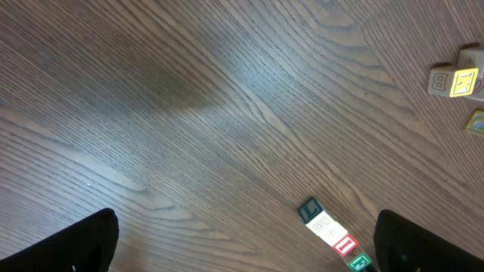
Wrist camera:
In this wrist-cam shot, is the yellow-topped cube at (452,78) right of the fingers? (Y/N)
Y
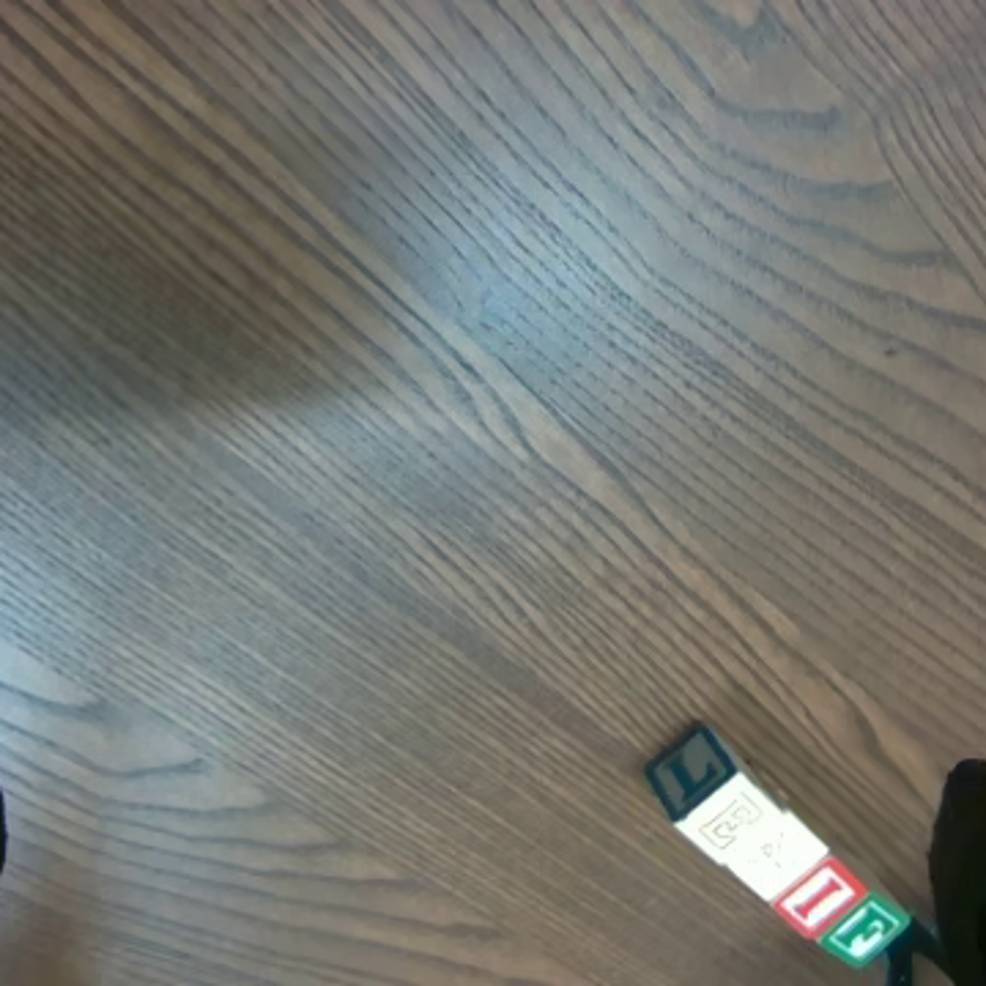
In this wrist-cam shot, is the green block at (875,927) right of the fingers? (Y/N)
Y
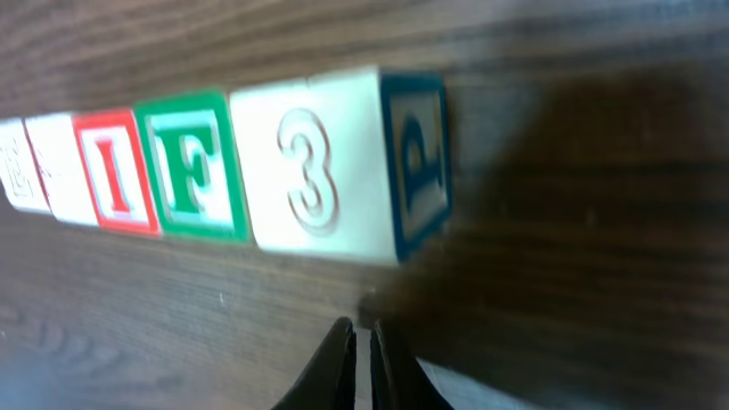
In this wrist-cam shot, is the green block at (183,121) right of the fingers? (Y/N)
N
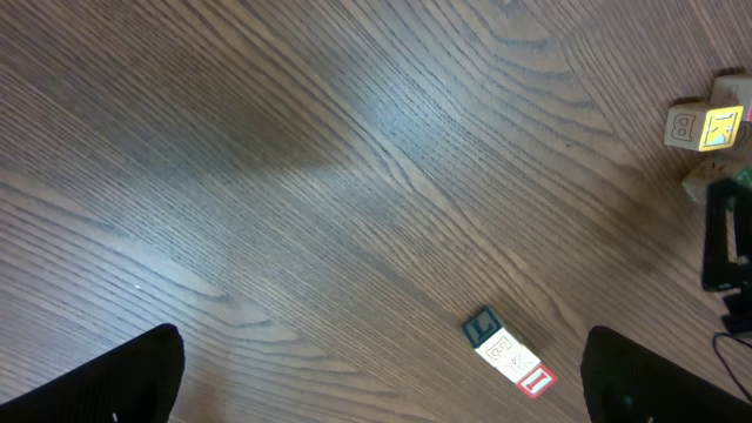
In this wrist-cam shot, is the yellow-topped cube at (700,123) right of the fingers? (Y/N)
Y
